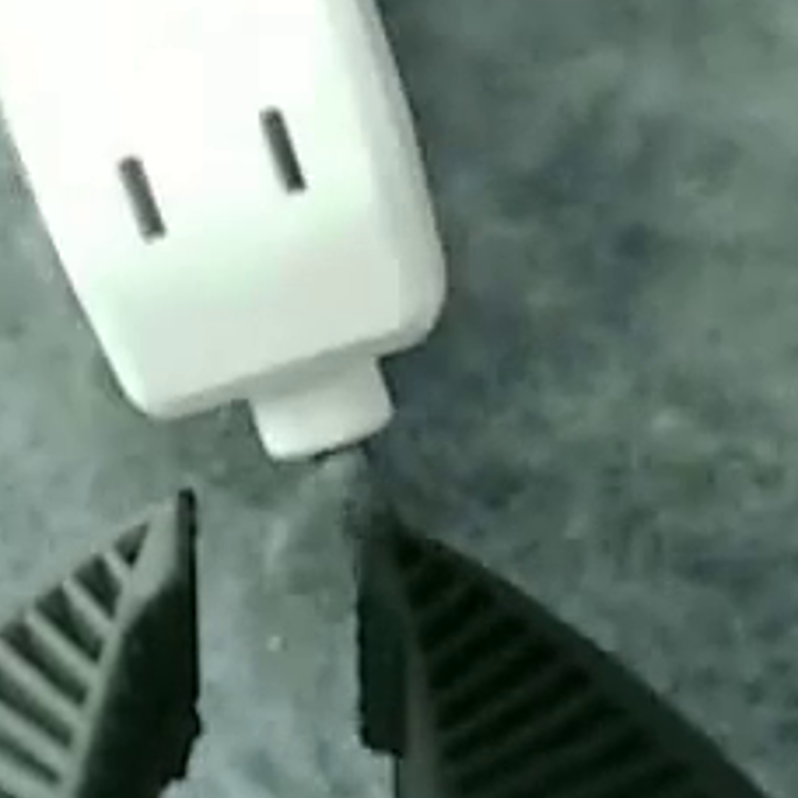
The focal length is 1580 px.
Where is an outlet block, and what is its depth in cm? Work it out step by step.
Position in the image: (190, 71)
Edge pixels: (26, 180), (390, 45)
Apparent size = sqrt((390 - 26)^2 + (180 - 45)^2) = 388 px
Physical size: about 3.1 cm
Distance = focal length * physical size / apparent size = 1580 * 3.1 / 388 = 12.6 cm
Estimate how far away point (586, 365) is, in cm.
14.3
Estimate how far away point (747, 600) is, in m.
0.142
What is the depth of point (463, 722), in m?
0.106
